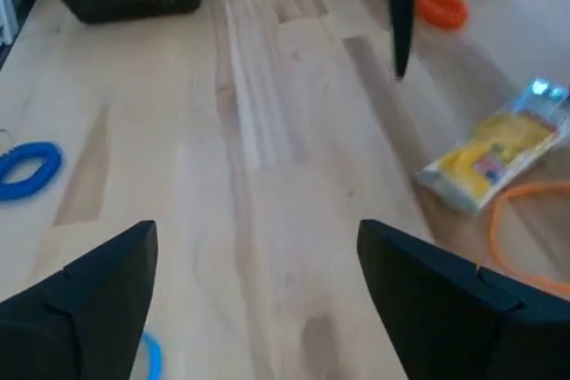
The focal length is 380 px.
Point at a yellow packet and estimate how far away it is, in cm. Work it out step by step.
Pixel: (544, 114)
Edges: (488, 118), (527, 167)
Size in the image = sqrt((527 - 488)^2 + (167 - 118)^2) = 63 px
True size: about 3.2 cm
Depth = focal length * true size / size in the image = 380 * 3.2 / 63 = 19.3 cm
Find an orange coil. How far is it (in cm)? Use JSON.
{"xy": [439, 5], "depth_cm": 29.7}
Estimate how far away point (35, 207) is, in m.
0.252
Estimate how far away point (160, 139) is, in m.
0.270
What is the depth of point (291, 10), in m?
0.342
